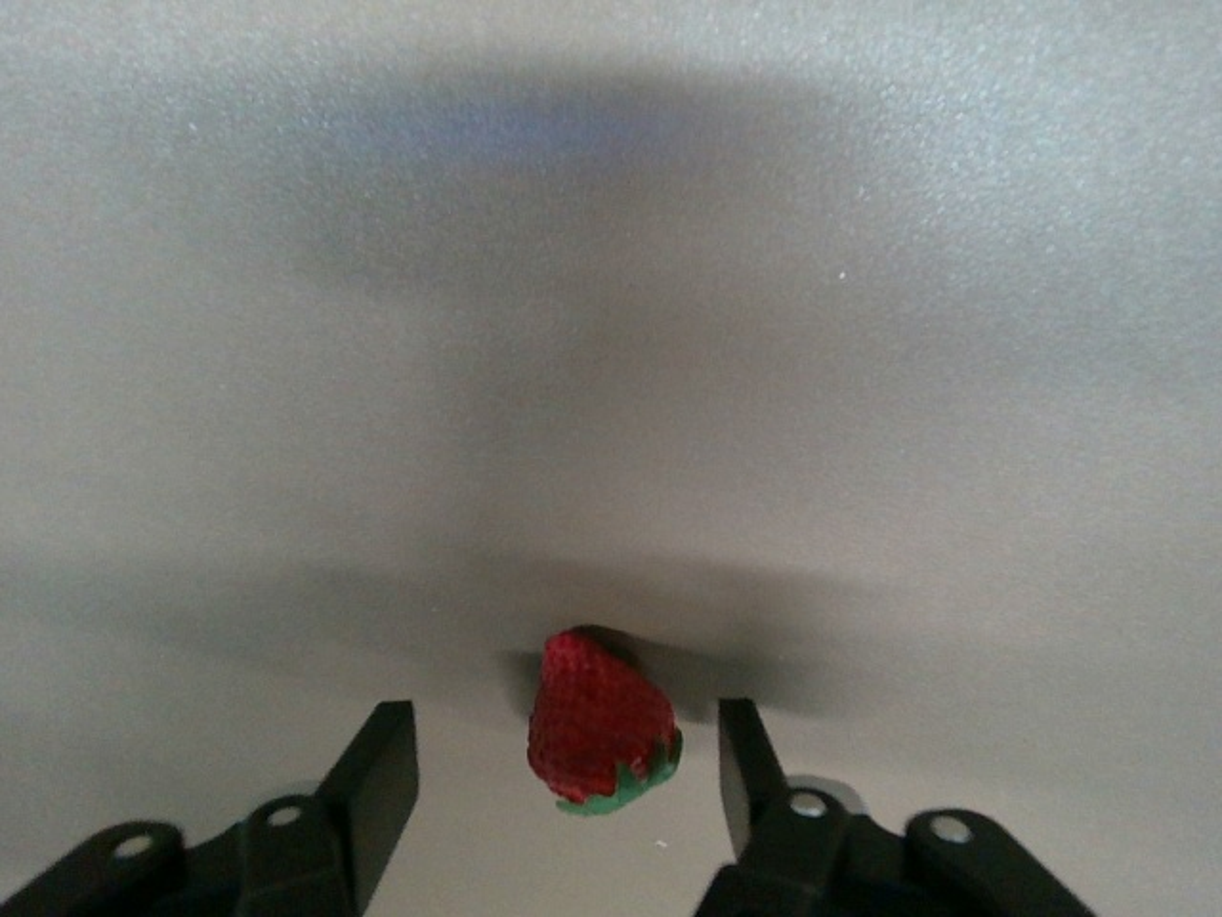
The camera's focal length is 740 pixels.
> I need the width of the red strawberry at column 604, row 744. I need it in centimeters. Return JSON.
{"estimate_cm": 2.9}
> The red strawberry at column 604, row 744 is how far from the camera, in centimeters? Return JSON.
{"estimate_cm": 15.0}
